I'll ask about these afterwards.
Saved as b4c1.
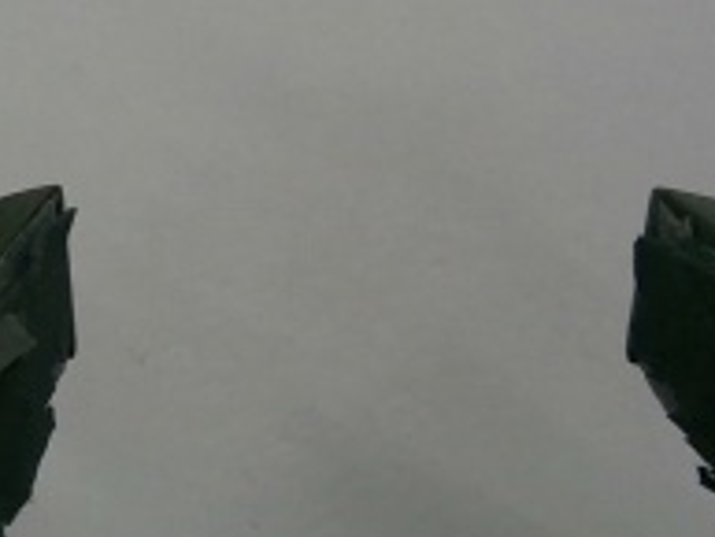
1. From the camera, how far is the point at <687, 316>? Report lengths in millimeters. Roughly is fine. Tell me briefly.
Maybe 90 millimetres.
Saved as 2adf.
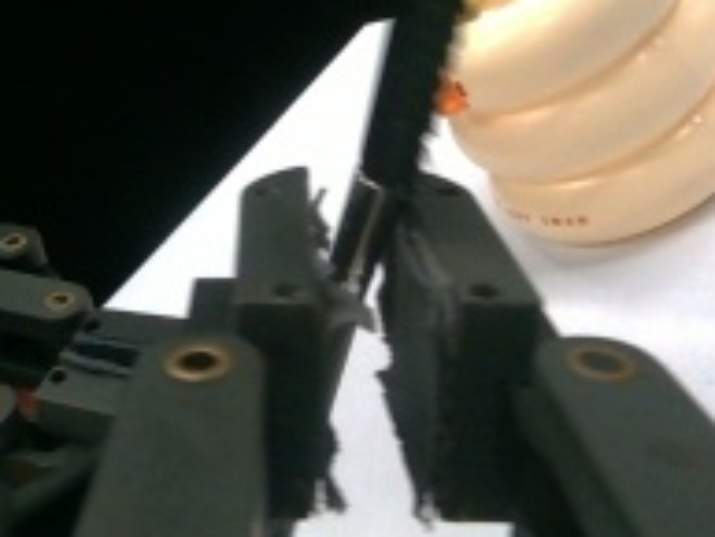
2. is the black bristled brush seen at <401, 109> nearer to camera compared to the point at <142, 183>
Yep
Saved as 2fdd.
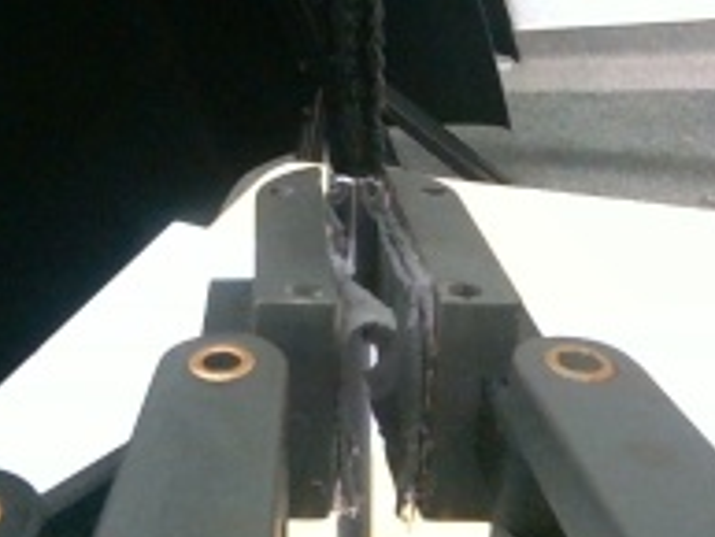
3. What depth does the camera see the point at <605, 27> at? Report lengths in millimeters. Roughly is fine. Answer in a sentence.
The point at <605, 27> sits about 1733 millimetres away.
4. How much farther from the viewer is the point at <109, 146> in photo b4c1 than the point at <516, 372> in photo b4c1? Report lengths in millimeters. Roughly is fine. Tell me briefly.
Something like 25 millimetres.
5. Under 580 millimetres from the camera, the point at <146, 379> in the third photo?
Yep
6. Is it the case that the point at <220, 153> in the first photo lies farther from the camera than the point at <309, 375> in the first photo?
Yep
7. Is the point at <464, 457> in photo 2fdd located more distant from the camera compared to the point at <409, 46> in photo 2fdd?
Nope
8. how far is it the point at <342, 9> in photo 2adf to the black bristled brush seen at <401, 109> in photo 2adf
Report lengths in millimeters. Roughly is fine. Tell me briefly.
~1458 millimetres
